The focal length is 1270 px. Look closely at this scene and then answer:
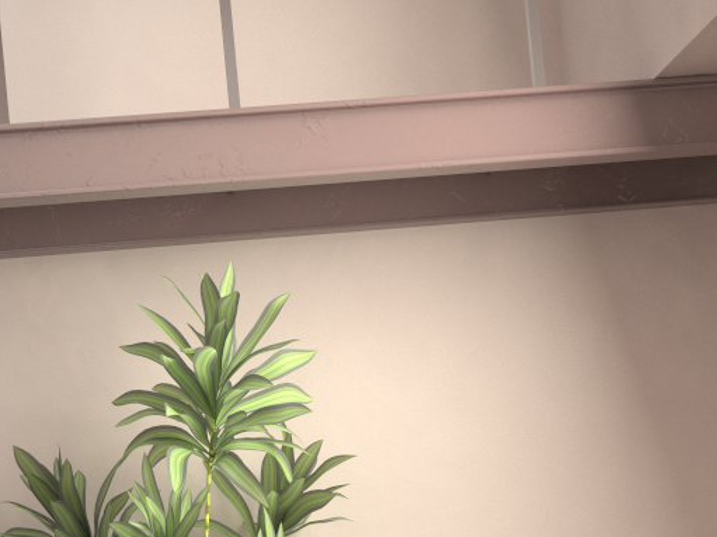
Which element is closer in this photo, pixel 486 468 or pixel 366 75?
pixel 486 468

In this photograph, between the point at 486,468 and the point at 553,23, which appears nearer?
the point at 486,468

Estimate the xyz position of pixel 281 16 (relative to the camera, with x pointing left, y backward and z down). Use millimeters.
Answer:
(269, -4606, -847)

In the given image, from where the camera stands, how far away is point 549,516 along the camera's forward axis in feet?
14.0

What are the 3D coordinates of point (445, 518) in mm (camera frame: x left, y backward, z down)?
(-296, -4232, 835)

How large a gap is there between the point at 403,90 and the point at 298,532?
61.9 inches

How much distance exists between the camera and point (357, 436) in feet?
14.0

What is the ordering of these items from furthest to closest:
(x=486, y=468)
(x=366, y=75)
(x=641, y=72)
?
1. (x=366, y=75)
2. (x=486, y=468)
3. (x=641, y=72)

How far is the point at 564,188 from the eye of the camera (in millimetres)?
4486

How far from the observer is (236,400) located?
3.69m

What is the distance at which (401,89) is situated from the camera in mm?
4606

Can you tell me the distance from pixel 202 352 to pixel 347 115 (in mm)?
799

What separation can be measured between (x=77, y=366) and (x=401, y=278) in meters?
1.13

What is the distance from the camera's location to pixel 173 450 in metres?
3.48

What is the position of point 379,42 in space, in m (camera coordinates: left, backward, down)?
(-0.07, -4.63, -0.76)

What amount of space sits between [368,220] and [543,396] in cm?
84

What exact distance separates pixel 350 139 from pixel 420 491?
1.24 meters

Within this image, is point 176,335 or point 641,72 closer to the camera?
point 176,335

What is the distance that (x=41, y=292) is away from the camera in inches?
167

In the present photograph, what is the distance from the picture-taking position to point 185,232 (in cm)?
431

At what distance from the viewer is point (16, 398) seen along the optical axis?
13.6 feet

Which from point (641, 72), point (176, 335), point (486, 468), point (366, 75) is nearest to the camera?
point (176, 335)

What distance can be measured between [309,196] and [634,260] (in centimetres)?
113
